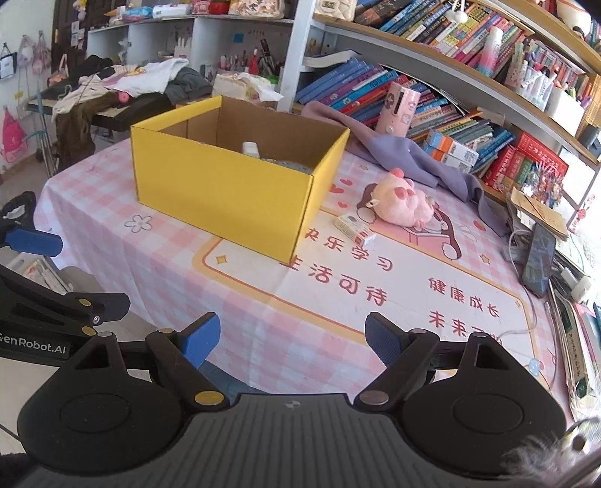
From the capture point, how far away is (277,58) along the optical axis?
2.774 ft

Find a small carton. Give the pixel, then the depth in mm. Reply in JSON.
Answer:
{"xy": [354, 228], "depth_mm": 387}

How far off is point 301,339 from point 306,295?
5.5 cm

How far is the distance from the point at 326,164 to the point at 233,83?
1.392 feet

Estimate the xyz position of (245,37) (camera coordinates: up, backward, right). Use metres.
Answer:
(0.848, -0.867, -0.187)

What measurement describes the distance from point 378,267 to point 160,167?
12.04 inches

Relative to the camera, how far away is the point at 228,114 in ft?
1.476

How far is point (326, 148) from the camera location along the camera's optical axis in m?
0.429

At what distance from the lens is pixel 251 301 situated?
0.922 feet

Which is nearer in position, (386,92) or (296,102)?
(386,92)

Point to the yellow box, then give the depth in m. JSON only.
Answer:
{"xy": [224, 187], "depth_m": 0.288}

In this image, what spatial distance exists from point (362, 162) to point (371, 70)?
300 mm

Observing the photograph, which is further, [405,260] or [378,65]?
[378,65]

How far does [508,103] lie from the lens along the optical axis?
0.534 meters

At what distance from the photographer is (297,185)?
0.259 meters

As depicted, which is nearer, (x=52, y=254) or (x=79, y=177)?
(x=52, y=254)

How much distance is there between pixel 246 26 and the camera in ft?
2.745

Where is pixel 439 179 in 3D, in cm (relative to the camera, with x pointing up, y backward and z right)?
(17.4, -60.9, 36.4)

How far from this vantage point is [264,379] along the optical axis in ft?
1.125
